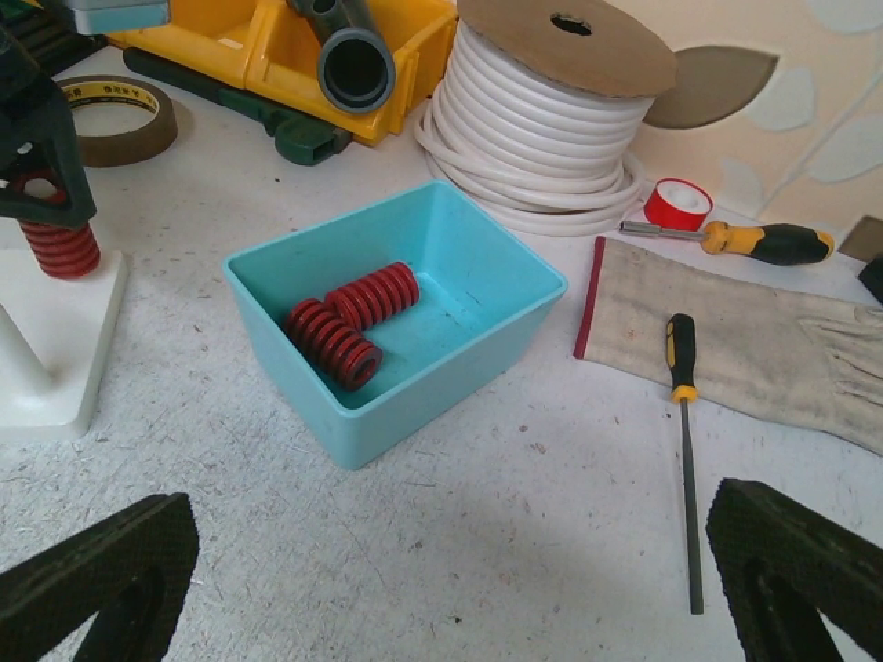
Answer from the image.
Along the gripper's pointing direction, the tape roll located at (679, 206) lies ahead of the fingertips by 14.9 inches.
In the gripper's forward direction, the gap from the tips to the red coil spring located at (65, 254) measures 7.8 inches.
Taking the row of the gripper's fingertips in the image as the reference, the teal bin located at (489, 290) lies above it.
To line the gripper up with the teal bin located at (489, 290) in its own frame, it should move 1.0 inches to the right and 2.2 inches down.
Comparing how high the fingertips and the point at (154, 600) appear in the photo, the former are higher.
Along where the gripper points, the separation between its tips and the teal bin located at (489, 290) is 9.3 inches.
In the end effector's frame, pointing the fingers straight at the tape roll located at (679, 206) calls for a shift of 7.7 inches to the right and 1.5 inches down.
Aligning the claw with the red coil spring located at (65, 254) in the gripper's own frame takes 8.1 inches to the left and 0.8 inches down.
